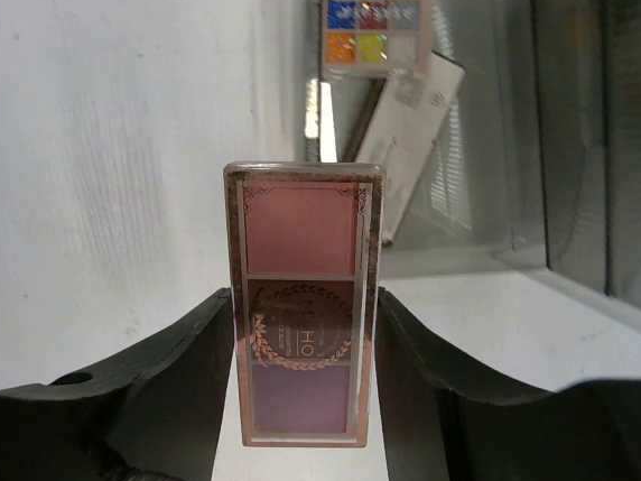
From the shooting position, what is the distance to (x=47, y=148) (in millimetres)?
264

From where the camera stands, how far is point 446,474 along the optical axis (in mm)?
61

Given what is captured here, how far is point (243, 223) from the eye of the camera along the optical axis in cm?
13.5

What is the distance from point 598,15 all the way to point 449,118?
0.362 feet

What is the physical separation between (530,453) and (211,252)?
0.27 metres

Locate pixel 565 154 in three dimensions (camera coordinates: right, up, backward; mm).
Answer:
(140, 49, -249)

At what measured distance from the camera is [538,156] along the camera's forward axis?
296mm

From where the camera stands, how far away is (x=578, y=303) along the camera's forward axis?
36.4cm

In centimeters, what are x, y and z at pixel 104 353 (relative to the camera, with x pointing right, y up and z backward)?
(-14.7, -7.7, -29.7)

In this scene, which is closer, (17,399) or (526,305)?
(17,399)

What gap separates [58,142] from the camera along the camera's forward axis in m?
0.26

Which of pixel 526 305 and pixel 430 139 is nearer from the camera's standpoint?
pixel 430 139

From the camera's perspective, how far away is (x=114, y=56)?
26.0cm

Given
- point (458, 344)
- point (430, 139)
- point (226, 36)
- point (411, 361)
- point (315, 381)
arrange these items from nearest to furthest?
point (411, 361), point (315, 381), point (226, 36), point (430, 139), point (458, 344)

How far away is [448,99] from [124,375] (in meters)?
0.27

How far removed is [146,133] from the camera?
0.895 ft

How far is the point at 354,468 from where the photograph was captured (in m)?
0.36

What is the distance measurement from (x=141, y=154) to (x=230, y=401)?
7.30 inches

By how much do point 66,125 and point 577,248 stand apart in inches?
12.27

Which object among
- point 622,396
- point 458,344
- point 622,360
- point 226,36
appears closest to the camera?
point 622,396

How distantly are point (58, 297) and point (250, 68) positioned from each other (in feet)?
0.63

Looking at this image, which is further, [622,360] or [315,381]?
[622,360]

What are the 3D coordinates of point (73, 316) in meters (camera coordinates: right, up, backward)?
(-0.163, -0.050, -0.288)
